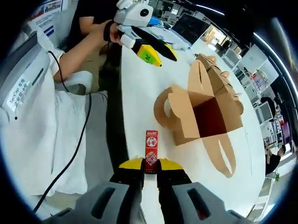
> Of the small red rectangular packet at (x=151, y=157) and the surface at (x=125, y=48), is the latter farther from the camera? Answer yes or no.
yes
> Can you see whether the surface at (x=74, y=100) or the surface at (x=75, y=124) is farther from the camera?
the surface at (x=74, y=100)
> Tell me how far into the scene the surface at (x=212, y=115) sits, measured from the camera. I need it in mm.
approximately 211 mm
